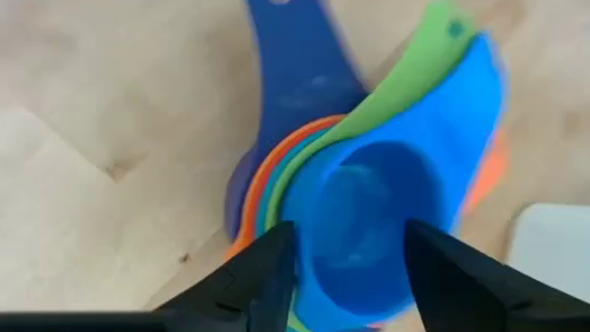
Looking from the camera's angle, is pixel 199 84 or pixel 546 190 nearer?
pixel 199 84

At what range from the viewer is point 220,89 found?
0.17m

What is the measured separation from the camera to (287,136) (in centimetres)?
13.1

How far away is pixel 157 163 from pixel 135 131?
0.052ft

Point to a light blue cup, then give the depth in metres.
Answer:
(369, 216), 0.132 metres

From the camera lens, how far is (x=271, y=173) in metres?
0.12

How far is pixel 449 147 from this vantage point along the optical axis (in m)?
0.12

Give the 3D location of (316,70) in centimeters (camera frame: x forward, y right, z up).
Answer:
(13.9, 0.8, 3.6)

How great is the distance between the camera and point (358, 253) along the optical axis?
0.13 meters

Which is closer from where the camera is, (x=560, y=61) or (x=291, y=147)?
(x=291, y=147)

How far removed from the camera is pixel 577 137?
0.26m

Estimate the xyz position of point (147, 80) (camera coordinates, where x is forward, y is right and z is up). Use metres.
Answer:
(0.158, -0.062, 0.036)

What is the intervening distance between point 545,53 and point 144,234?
0.891ft

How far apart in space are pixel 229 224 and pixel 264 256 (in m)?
0.10

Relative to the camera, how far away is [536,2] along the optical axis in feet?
0.77

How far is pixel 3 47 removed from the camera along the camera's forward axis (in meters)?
0.14

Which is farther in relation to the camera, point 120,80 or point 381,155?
point 120,80

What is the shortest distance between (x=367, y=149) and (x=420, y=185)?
0.078ft
